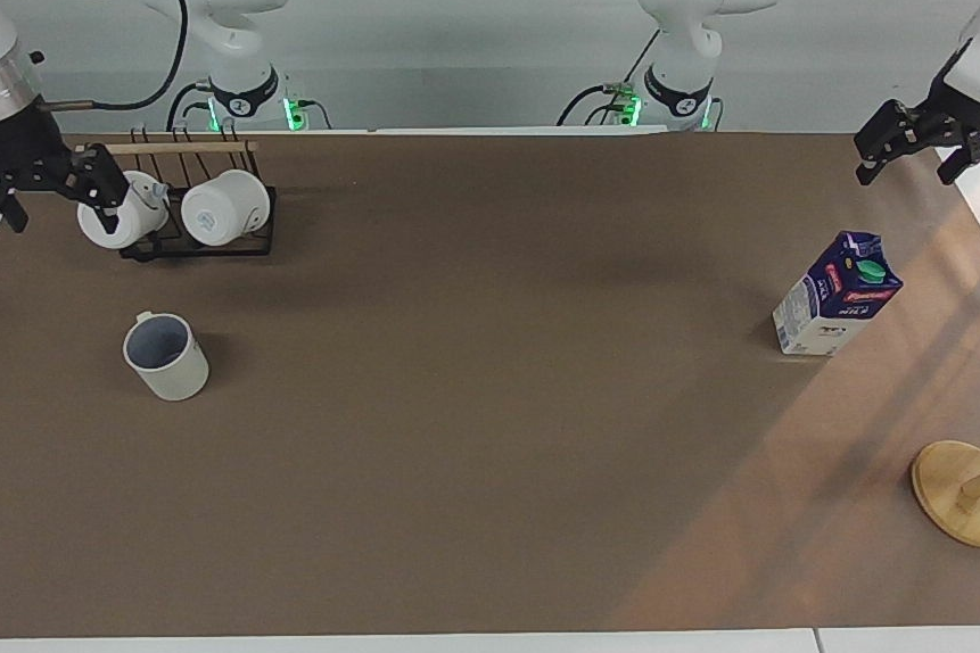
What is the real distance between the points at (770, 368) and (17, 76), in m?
0.939
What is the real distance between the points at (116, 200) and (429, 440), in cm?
47.7
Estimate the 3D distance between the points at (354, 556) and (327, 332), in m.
0.314
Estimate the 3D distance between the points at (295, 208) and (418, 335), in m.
0.316
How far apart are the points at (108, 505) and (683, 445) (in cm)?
72.9
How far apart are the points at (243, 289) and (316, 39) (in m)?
0.979
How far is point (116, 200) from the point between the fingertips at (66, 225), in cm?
8.8
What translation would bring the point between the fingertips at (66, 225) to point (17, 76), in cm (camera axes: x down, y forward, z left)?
-10.9, -15.7, -5.1
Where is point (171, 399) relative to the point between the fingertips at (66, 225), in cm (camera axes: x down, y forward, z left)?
21.8, 21.6, -1.5
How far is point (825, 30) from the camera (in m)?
1.847
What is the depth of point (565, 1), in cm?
174.4
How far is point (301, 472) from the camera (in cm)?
88.5
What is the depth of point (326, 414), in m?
0.930
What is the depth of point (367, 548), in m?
0.834
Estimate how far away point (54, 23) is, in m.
1.729
